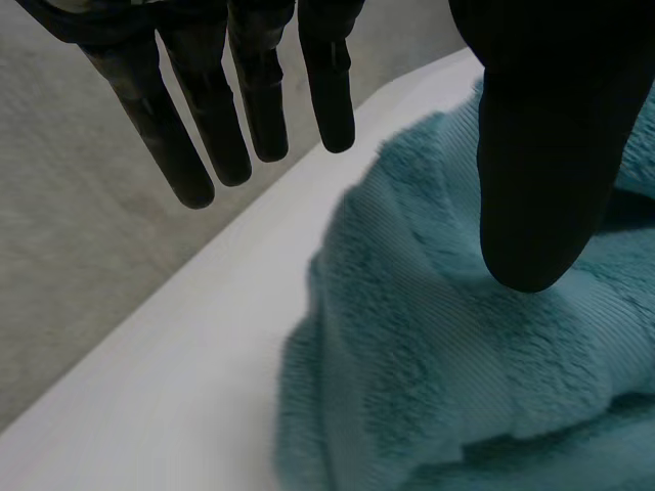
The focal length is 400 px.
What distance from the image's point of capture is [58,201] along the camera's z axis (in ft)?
1.61

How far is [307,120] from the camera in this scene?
77.0cm

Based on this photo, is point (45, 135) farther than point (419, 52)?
No

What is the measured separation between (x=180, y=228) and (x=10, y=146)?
0.716 feet

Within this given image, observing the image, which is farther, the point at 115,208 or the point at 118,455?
the point at 115,208

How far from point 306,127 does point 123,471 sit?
635 mm

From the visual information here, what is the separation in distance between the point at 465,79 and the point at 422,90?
10.0 cm

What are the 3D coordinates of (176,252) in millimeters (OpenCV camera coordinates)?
(-223, 5, 589)

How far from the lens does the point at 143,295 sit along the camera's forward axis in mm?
554

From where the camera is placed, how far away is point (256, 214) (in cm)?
60.9

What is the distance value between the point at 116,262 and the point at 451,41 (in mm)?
1068

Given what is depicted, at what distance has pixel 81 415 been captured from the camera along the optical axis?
0.38 meters

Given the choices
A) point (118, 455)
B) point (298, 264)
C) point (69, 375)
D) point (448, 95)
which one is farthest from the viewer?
point (448, 95)

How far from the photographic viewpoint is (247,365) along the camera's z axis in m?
0.30

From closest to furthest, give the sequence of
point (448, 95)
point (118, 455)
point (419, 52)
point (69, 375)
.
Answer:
point (118, 455), point (69, 375), point (448, 95), point (419, 52)

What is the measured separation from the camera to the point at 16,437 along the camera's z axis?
0.41 meters

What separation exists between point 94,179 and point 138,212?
0.07 m

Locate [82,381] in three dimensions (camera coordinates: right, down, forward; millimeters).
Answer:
(-275, 148, 445)

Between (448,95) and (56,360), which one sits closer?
(56,360)

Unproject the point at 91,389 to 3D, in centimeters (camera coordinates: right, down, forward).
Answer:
(-24.6, 14.6, 41.3)

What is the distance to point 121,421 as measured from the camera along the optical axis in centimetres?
32.7

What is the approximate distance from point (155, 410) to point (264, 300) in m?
0.12

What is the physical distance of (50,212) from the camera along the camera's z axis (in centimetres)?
48.5
